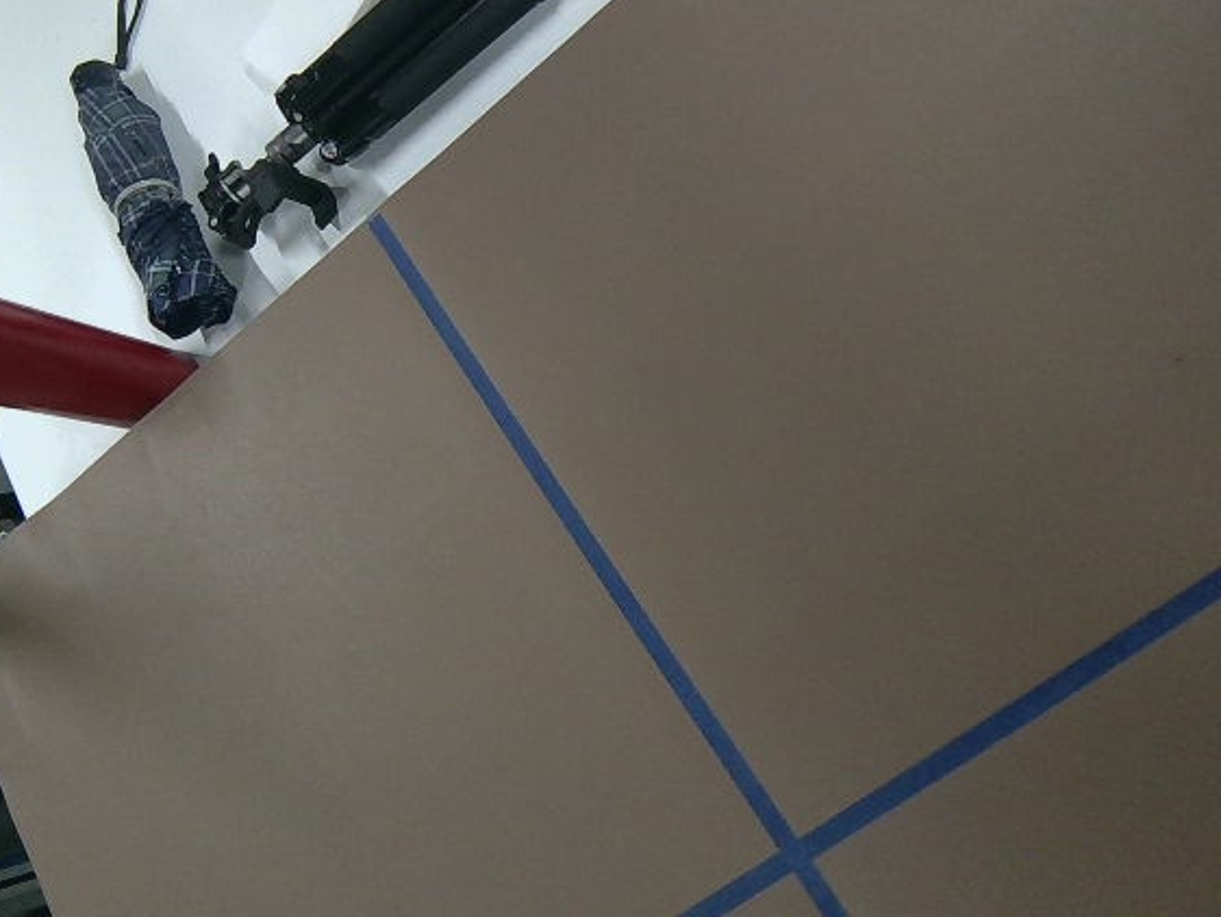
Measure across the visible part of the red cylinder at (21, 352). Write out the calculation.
Real size ~ 6.1 cm
Edges: (6, 405), (34, 309)
Size in pixels = sqrt((34 - 6)**2 + (405 - 309)**2) = 100 px
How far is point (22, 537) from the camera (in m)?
0.659
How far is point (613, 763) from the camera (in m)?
0.492
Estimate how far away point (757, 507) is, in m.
0.484
